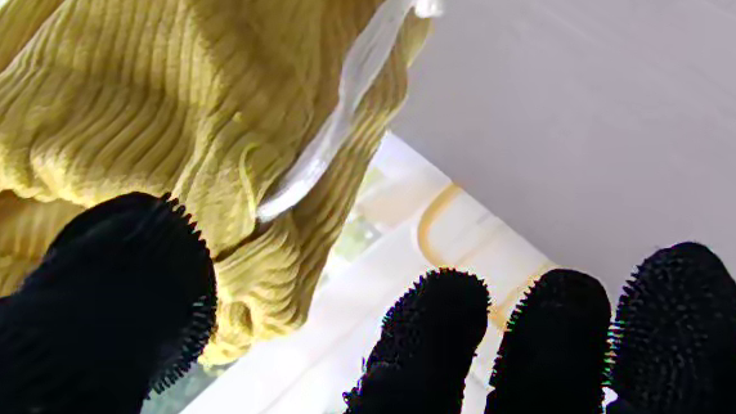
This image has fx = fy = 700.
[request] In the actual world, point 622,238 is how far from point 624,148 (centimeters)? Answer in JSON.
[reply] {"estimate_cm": 9.7}
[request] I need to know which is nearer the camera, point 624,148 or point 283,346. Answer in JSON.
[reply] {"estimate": "point 624,148"}
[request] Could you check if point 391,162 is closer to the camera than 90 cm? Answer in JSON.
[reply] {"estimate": true}
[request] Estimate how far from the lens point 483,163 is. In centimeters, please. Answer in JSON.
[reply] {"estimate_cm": 53.9}
